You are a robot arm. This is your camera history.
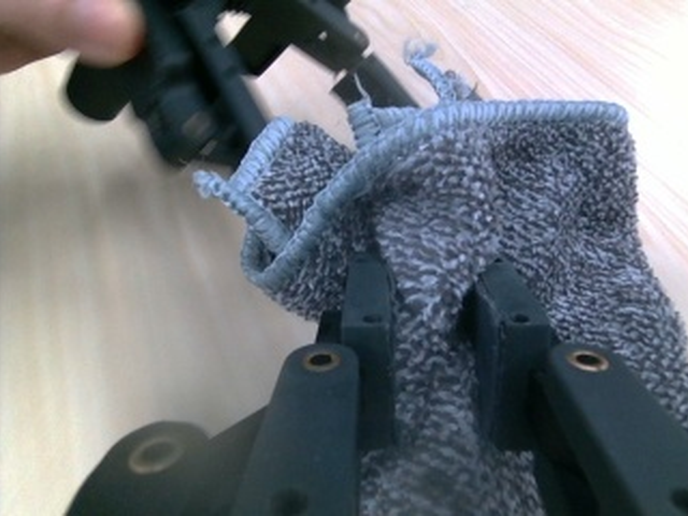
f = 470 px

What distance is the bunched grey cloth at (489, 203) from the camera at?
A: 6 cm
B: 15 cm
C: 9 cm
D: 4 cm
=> C
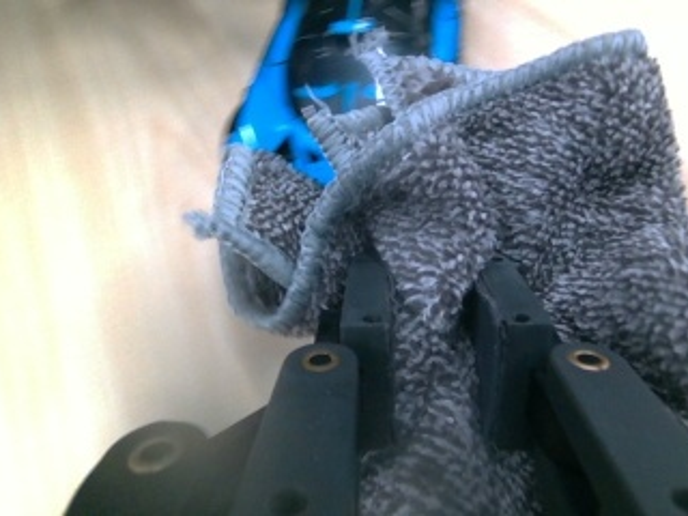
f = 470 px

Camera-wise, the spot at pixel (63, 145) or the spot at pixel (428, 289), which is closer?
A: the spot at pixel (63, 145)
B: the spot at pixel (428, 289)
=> B
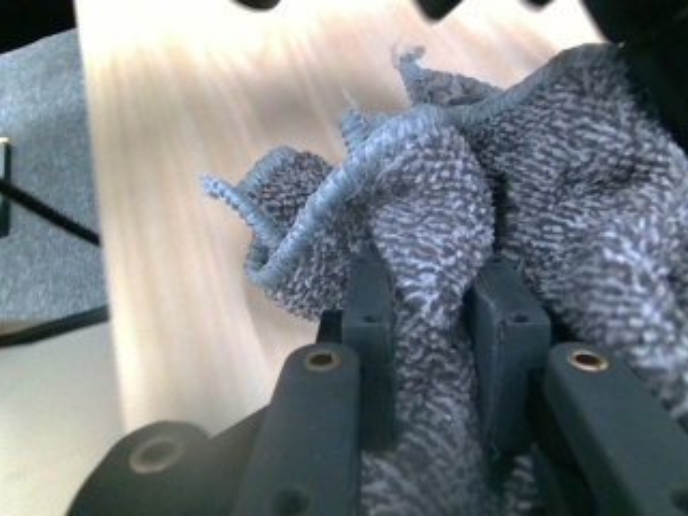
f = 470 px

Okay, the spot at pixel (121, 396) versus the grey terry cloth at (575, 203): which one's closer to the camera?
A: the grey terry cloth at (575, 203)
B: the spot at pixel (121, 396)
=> A
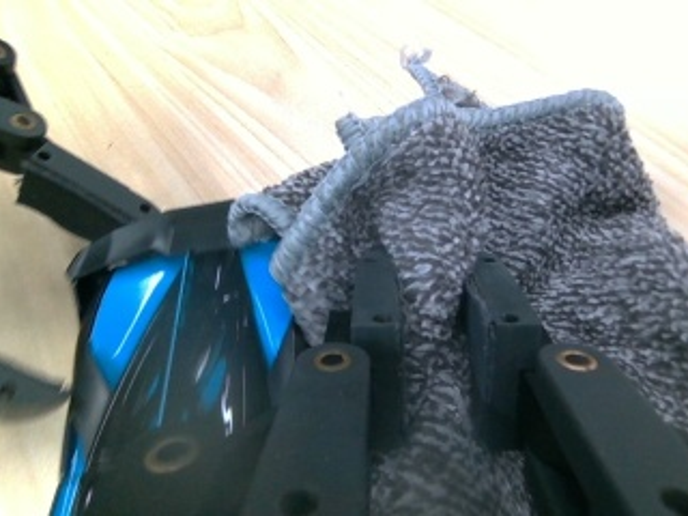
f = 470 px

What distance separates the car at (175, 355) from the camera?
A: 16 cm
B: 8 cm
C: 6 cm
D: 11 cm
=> D
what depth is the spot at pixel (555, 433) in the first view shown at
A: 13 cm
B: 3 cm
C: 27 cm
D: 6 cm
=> D
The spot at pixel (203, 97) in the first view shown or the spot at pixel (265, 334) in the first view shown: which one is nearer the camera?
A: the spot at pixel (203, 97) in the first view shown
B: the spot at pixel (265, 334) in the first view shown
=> A
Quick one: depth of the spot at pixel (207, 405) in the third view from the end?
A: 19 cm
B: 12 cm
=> B
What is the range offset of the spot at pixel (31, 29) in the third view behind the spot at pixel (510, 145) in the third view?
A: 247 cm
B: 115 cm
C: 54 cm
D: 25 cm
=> B
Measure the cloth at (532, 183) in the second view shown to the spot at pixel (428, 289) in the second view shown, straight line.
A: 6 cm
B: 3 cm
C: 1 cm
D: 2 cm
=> B
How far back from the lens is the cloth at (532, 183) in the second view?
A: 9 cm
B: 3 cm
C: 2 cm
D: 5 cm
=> A
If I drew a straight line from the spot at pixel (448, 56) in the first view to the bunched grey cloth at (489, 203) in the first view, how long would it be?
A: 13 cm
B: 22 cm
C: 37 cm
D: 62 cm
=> B
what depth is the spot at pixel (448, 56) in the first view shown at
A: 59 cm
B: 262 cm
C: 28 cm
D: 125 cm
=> C
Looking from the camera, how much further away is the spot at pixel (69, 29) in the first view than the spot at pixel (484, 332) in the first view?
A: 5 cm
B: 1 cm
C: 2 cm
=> A
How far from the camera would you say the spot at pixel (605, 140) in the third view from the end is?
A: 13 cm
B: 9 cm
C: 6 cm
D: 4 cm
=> B
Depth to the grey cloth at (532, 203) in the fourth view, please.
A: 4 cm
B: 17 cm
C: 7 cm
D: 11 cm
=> D
